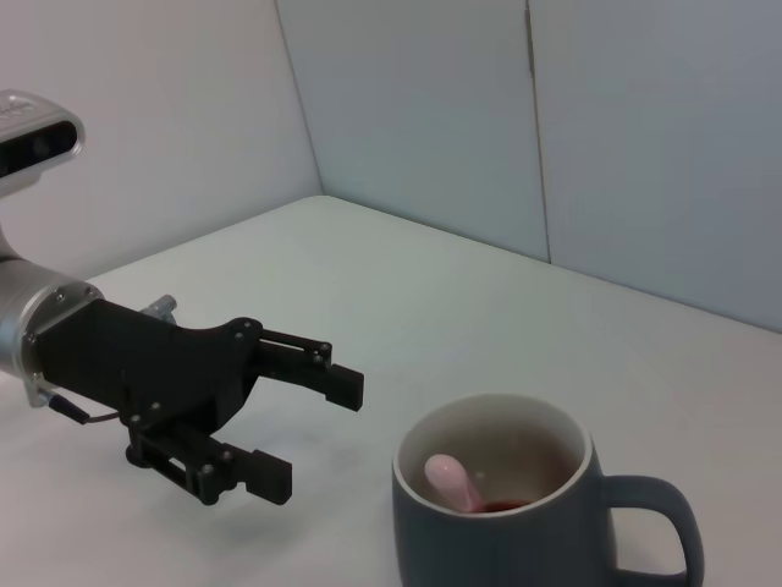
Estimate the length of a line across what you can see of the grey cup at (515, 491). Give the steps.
Actual size ≈ 10.8 cm
Endpoints: (394, 491), (678, 491)
Size in pixels = 678 − 394 = 284 px
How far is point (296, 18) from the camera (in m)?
0.812
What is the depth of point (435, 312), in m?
0.595
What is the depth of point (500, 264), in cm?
65.6
